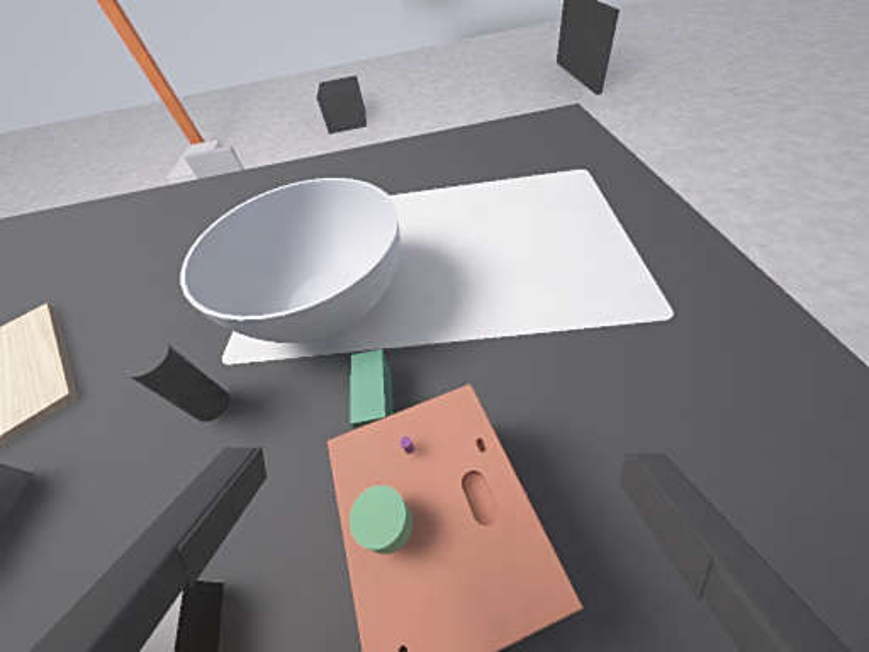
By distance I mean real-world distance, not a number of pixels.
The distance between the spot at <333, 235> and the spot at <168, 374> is 0.21 metres.
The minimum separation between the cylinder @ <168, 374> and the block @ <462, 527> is 0.14 metres.
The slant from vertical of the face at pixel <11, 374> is 90 degrees.
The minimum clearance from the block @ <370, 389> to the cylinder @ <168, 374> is 0.12 metres.
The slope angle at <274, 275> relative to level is 44 degrees.
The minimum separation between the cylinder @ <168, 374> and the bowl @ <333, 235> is 0.03 metres.
